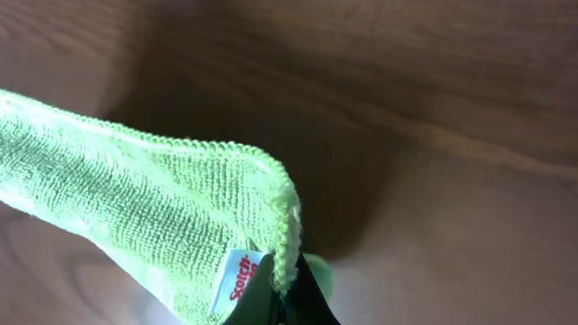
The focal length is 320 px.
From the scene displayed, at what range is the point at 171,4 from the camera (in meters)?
0.318

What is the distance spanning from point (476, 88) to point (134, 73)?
31.6 cm

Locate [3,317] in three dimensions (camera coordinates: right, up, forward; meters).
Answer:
(-0.324, -0.176, 0.347)

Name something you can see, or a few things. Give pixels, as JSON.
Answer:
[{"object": "white tag", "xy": [236, 279]}, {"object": "cloth", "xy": [137, 203]}]

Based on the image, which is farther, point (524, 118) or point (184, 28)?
point (184, 28)

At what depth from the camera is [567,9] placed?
0.766ft

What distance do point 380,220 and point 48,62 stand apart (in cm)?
40.0

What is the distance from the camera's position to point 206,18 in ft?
1.007

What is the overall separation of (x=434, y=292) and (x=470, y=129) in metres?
0.126

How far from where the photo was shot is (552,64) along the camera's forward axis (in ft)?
0.766

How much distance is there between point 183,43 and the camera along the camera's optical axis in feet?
1.022

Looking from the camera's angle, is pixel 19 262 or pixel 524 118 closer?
pixel 524 118

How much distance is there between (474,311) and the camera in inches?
9.24

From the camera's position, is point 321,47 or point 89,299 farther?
point 89,299

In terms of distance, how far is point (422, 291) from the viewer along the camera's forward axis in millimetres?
244

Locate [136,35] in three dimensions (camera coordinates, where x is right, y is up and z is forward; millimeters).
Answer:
(-160, 133, 326)

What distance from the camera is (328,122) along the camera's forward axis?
271 millimetres

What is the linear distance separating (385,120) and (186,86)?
19.0 centimetres
